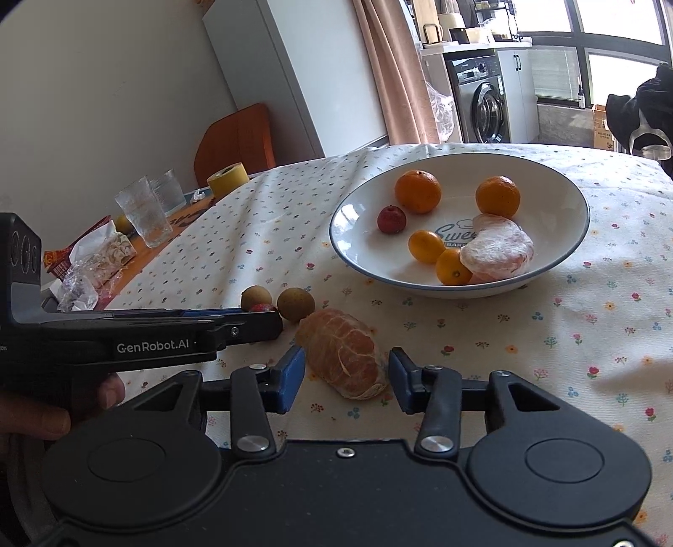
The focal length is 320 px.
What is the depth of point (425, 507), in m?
0.040
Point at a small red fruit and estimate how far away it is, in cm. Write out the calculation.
Pixel: (391, 221)
Edge pixels: (377, 219), (406, 219)
Span in pixels = 406 − 377 = 29 px
True span ≈ 2.6 cm
Distance from the camera = focal length × true span / span in pixels = 320 × 2.6 / 29 = 28.7 cm
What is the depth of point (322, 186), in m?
0.446
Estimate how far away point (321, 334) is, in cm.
18.2
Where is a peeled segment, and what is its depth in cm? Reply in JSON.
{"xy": [501, 249], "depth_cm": 17.4}
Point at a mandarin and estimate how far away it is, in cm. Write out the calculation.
Pixel: (417, 189)
Edge pixels: (399, 178), (437, 204)
Span in pixels = √((437 − 399)² + (204 − 178)²) = 46 px
True span ≈ 4.3 cm
Distance from the camera = focal length × true span / span in pixels = 320 × 4.3 / 46 = 29.9 cm
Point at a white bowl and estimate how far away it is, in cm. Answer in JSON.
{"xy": [552, 213], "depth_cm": 21.0}
